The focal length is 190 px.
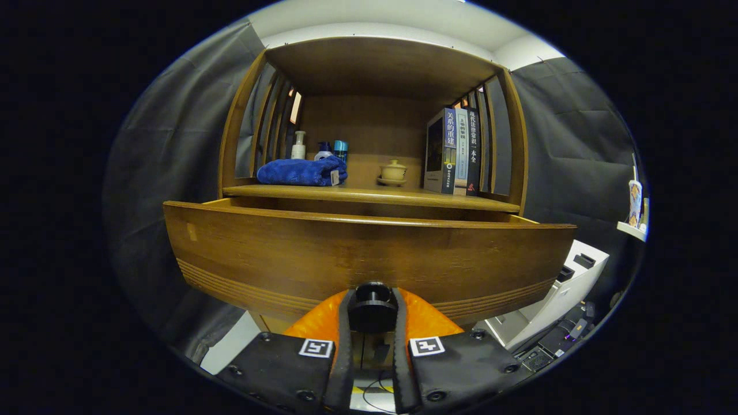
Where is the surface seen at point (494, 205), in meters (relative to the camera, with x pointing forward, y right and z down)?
(0.283, 0.212, -0.019)

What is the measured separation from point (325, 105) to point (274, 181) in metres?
0.414

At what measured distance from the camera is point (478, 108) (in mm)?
385

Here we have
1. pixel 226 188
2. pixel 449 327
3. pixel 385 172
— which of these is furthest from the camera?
pixel 385 172

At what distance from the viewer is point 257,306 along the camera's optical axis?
144 millimetres

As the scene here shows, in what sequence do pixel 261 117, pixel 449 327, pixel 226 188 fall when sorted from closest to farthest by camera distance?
pixel 449 327 < pixel 226 188 < pixel 261 117

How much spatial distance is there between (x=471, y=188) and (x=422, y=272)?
0.385 metres

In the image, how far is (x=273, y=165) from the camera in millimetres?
377

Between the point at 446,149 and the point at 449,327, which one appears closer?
the point at 449,327

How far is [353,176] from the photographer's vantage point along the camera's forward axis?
622 mm

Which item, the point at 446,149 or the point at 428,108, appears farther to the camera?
the point at 428,108

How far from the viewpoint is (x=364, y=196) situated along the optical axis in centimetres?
27.6

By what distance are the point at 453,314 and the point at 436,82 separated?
25.14 inches

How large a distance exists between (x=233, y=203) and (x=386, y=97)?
0.629m

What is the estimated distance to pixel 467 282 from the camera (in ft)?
0.470

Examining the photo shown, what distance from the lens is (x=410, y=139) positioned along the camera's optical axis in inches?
23.75

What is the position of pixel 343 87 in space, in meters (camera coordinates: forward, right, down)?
(0.493, -0.103, -0.494)

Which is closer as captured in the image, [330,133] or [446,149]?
[446,149]

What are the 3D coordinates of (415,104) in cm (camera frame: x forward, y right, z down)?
(57.1, 15.4, -47.0)

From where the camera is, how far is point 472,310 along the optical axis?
5.89 inches

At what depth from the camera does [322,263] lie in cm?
13.6

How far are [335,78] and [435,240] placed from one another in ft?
1.988

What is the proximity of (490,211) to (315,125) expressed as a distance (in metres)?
0.614
